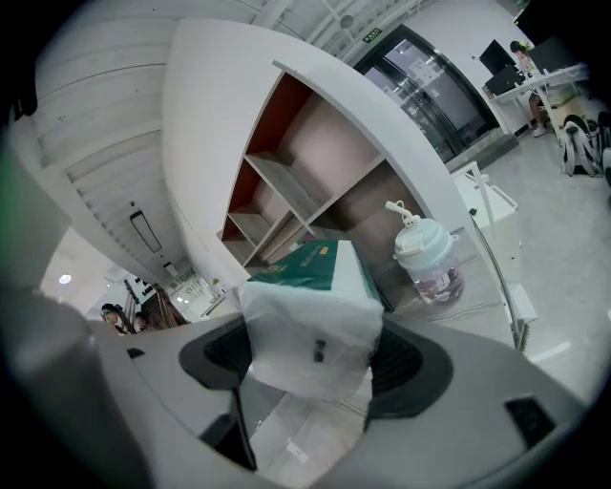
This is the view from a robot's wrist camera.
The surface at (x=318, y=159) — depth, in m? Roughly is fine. Estimated at 0.40 meters.
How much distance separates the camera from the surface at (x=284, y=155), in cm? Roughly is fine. Roughly 44 centimeters from the viewpoint.
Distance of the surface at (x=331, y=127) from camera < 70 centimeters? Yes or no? Yes
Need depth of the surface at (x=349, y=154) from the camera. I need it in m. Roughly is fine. I'd say 0.35 meters.
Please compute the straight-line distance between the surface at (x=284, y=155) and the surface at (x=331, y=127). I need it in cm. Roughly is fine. Best guess: 18 centimeters.
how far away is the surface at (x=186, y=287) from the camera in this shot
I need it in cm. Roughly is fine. Its depth is about 334 centimeters.
